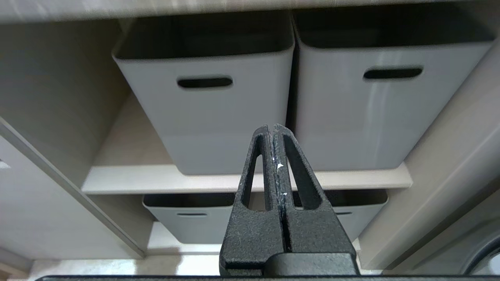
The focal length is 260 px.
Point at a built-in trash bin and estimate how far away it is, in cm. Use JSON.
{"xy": [389, 57], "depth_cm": 31.4}
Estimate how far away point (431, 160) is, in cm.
46.5
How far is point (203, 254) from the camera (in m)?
0.859
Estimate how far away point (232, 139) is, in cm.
44.6
